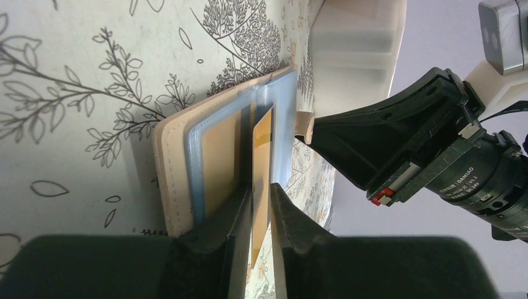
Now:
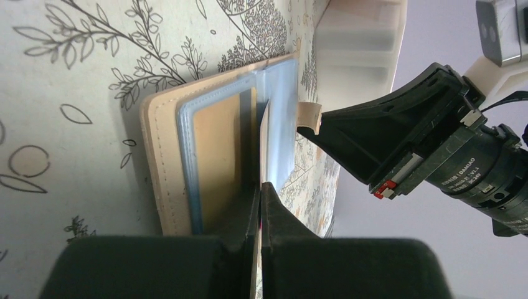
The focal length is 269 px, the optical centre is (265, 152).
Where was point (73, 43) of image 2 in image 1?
[41, 115]
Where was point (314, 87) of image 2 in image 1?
[310, 88]
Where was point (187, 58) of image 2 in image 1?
[173, 96]
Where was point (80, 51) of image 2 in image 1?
[49, 121]
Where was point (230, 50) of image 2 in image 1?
[219, 75]
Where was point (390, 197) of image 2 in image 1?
[388, 204]
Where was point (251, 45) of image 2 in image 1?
[243, 64]
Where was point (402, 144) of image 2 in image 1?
[400, 154]
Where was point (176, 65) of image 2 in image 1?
[160, 107]
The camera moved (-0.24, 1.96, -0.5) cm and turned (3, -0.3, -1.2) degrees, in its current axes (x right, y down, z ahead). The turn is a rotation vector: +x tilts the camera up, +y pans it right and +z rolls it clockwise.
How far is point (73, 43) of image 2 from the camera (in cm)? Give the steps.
Same point in image 1: (41, 115)
Lens distortion: small
Corrected for the turn = (41, 115) rotated by (-3, 0.3, 1.2) degrees = (45, 125)
Disparity in y = 125 - 43 = 82 px
Pixels from centre = 125 - 152 = -27 px
Depth = (focal length · move down - pixels from centre · move ahead) / disparity = (269 · 1.96 - (-27) · (-0.5)) / 82 = (527.24 - 13.5) / 82 = 513.74 / 82 = 6.3 cm
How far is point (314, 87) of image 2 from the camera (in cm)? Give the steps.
Same point in image 1: (310, 88)
Lens distortion: small
Corrected for the turn = (310, 88) rotated by (-3, 0.3, 1.2) degrees = (312, 104)
Disparity in y = 104 - 87 = 17 px
Pixels from centre = 104 - 152 = -48 px
Depth = (focal length · move down - pixels from centre · move ahead) / disparity = (269 · 1.96 - (-48) · (-0.5)) / 17 = (527.24 - 24) / 17 = 503.24 / 17 = 29.6 cm
